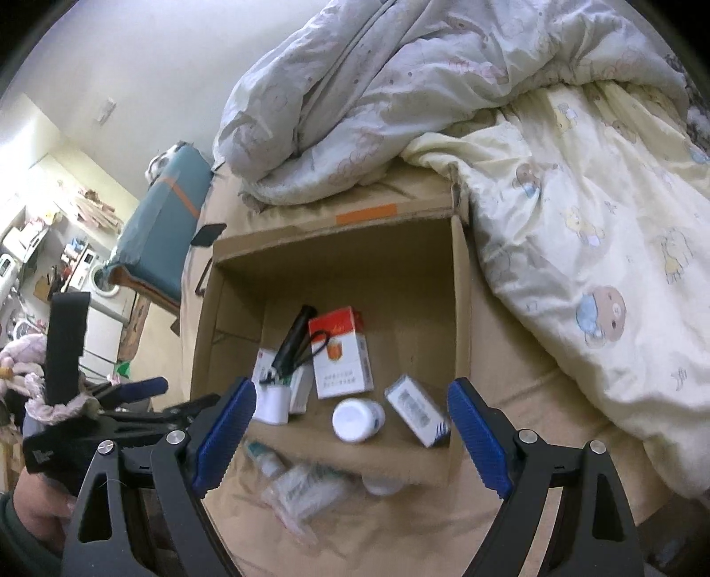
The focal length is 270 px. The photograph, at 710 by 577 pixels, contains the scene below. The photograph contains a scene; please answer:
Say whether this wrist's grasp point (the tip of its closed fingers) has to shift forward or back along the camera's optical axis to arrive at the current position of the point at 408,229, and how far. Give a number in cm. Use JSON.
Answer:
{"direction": "forward", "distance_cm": 8.2}

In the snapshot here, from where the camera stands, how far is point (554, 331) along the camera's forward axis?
0.614 ft

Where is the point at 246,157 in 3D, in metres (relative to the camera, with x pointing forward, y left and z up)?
(0.453, 0.211, 0.276)

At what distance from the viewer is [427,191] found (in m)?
0.372

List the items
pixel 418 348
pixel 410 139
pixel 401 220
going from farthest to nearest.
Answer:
pixel 410 139 > pixel 418 348 > pixel 401 220

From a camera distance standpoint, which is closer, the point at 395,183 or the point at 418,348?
the point at 418,348

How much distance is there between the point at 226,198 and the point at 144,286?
36.5 cm

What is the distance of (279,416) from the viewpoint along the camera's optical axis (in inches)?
10.57

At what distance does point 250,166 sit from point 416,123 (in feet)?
1.079

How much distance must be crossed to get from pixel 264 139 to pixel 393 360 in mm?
440

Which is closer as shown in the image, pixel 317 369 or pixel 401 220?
pixel 401 220

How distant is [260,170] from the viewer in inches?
19.24

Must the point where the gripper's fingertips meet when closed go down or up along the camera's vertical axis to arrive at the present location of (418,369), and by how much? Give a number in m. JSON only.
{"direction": "down", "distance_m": 0.035}

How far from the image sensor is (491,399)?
8.65 inches

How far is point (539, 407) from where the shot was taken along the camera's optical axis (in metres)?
0.195

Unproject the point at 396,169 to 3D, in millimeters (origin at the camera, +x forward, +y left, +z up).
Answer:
(428, -73, 220)

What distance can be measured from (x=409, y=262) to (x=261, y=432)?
0.741 feet

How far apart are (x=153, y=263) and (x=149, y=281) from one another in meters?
0.051

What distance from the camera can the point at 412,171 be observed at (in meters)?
0.408

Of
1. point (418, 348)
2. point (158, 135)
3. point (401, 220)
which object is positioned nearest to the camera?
point (401, 220)

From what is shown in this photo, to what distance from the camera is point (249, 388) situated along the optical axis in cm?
9.9

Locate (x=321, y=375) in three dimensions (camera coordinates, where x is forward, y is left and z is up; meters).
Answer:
(0.283, 0.035, -0.083)

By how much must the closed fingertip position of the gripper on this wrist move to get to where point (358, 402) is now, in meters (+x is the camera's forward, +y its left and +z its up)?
(0.103, -0.003, -0.057)

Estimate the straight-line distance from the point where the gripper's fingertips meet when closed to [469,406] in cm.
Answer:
6.0

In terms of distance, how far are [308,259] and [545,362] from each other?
0.867 feet

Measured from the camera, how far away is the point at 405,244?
236mm
